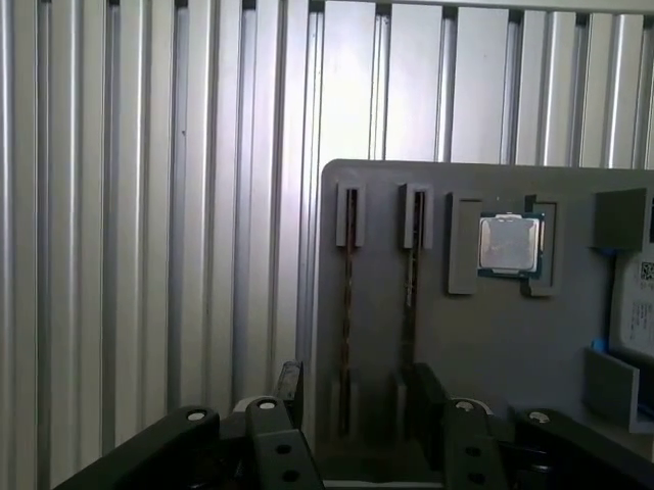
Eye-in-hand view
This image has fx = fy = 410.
Judging by the image, how wide do you think the square silver processor chip is? 3 centimeters.
